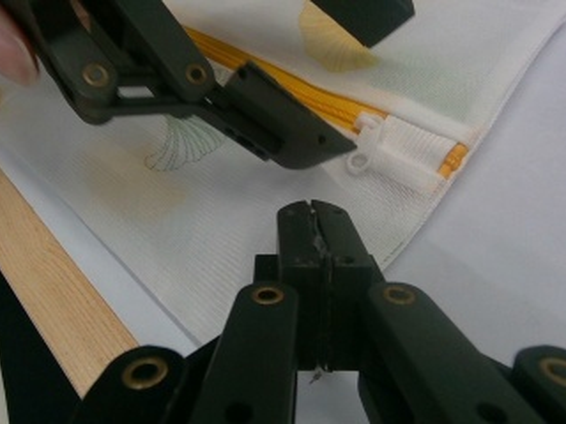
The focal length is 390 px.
From this vantage point, how far off is the surface at <536, 37>?
138 millimetres.
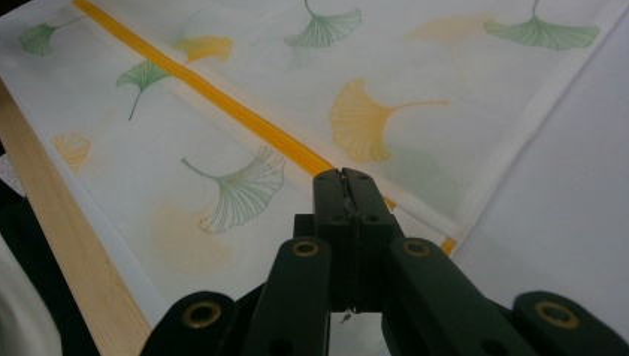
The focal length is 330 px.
From this vantage point, how far off is the surface at <194, 223>?
162 millimetres.
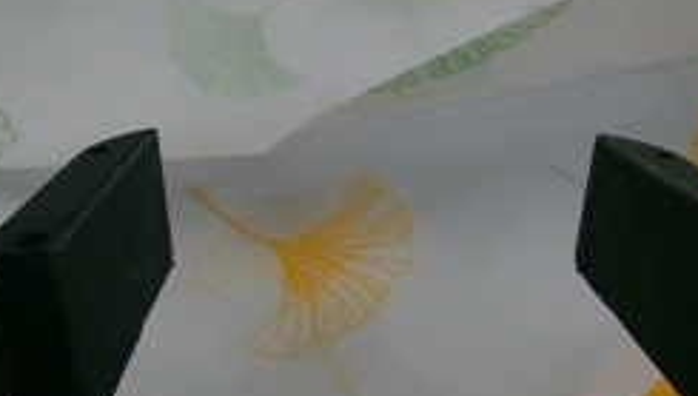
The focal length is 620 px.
From this vantage point, how far off is the surface at <289, 209>?
160 millimetres.
